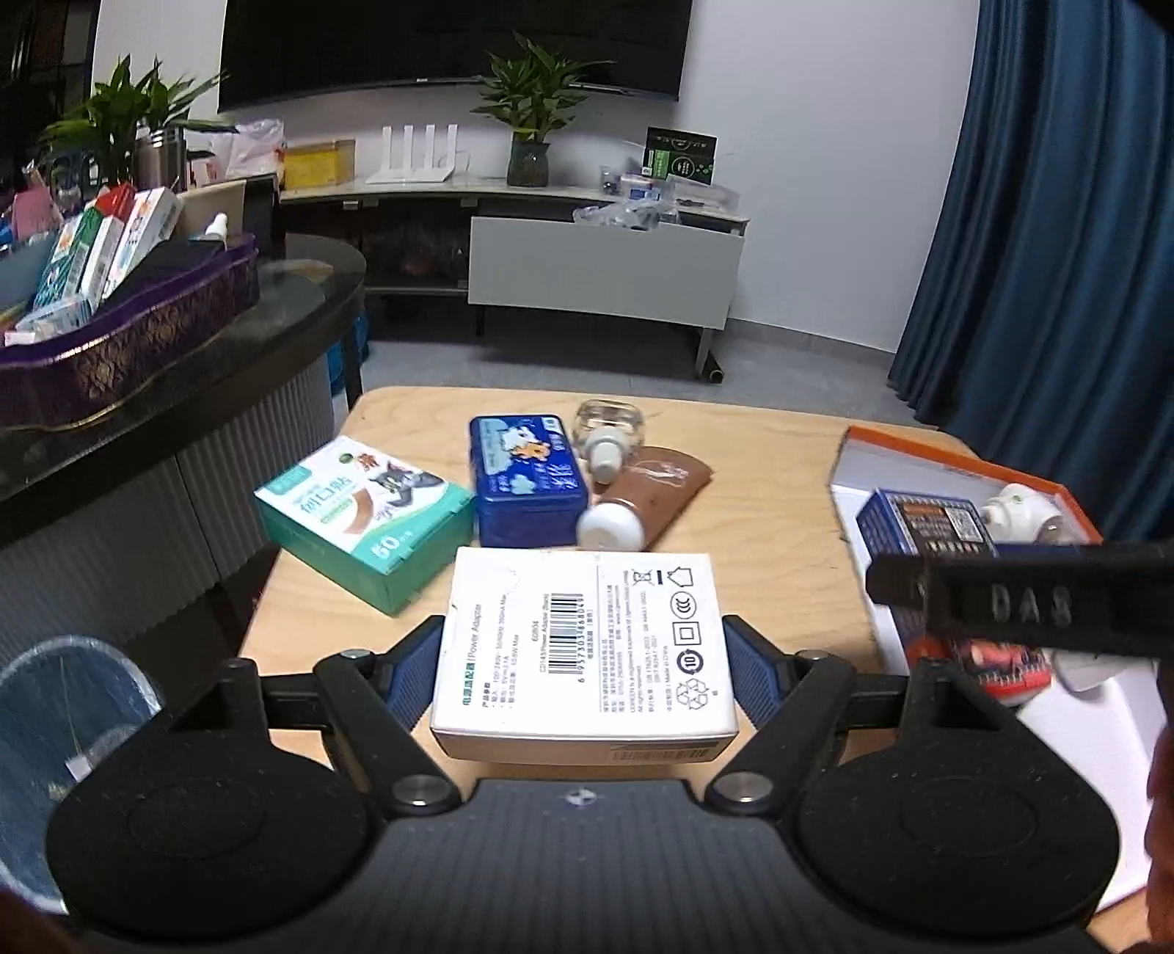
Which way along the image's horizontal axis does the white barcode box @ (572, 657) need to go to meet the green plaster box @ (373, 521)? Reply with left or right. left
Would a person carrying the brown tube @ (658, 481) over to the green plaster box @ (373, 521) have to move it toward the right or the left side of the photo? left
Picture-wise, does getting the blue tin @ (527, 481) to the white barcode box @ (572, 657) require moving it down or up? down
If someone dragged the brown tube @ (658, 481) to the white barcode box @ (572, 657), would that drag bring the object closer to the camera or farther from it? closer
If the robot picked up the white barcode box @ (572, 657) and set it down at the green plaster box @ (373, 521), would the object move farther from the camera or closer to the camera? farther
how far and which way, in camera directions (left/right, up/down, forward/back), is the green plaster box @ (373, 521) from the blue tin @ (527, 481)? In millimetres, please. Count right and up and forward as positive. [-70, -19, -36]
